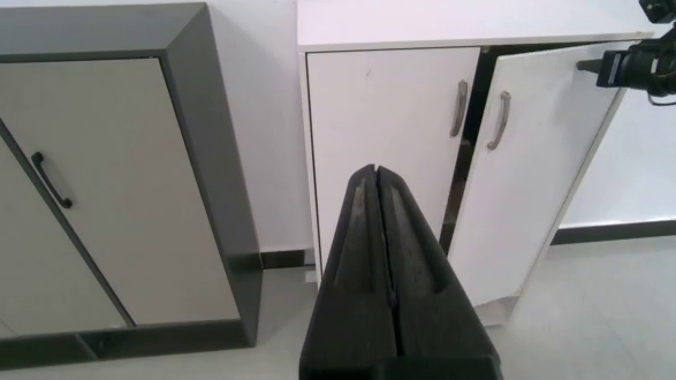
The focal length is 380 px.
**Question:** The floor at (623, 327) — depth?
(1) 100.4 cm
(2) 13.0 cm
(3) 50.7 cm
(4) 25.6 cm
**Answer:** 1

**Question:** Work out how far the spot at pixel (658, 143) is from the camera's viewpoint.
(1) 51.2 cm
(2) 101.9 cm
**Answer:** 2

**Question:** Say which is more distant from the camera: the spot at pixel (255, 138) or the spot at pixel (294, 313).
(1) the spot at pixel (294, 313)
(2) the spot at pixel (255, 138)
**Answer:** 1

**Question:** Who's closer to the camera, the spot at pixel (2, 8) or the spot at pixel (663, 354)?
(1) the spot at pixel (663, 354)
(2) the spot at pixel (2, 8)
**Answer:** 2

